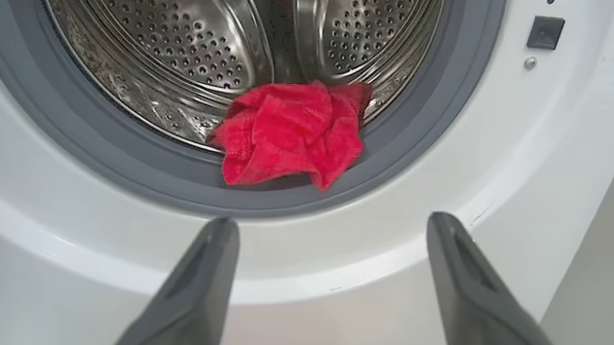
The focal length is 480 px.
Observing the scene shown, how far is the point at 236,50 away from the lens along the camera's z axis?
2.231ft

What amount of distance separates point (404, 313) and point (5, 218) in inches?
13.23

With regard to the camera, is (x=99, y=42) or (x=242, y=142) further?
(x=99, y=42)

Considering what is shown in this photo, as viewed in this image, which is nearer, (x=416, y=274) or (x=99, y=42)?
(x=416, y=274)

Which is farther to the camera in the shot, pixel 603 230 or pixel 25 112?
pixel 603 230

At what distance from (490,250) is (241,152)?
228 mm

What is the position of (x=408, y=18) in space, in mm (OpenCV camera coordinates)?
(143, -215, 659)

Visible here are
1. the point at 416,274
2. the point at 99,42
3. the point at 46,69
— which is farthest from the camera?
the point at 99,42

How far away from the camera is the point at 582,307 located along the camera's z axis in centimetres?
73.1

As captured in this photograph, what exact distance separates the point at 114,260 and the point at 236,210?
0.357 feet

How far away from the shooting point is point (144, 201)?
378mm

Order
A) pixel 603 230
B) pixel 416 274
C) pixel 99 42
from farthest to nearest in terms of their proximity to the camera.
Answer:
pixel 603 230 > pixel 99 42 > pixel 416 274

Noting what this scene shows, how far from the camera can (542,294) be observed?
0.441m

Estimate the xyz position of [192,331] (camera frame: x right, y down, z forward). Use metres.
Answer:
(-0.019, 0.027, 0.083)

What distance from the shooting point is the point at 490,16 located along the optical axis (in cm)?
31.0

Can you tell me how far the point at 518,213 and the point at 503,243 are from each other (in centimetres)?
3.3

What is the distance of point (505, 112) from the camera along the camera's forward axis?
352mm

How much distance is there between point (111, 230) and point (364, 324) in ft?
0.776

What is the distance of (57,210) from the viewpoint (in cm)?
37.4

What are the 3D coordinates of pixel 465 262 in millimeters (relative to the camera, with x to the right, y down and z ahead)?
(30, 17, 87)

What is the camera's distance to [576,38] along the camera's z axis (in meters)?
0.321

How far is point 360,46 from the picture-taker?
0.679 meters

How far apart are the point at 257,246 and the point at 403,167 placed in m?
0.139
